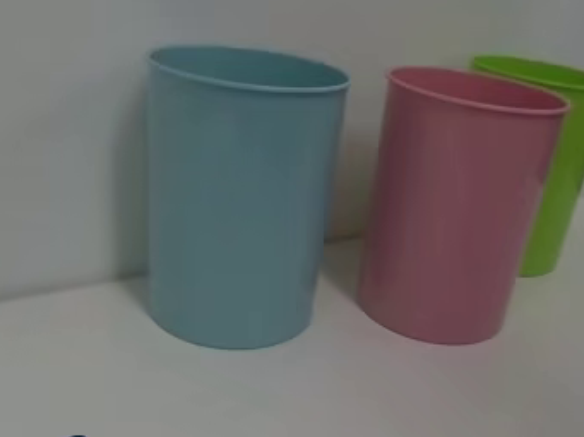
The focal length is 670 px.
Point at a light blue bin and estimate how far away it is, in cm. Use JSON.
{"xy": [240, 172], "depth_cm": 46.2}
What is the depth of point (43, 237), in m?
0.55
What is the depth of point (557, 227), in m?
0.70
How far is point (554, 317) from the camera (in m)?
0.65
